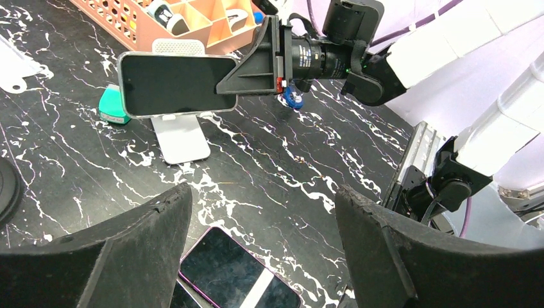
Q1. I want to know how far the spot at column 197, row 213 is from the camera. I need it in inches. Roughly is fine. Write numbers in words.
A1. Fourteen inches.

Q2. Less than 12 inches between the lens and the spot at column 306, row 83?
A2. Nope.

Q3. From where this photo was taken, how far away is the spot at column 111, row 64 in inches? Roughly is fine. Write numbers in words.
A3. Seventeen inches.

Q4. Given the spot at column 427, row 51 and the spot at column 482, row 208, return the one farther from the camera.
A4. The spot at column 482, row 208.

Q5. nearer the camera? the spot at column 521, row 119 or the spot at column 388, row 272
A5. The spot at column 388, row 272.

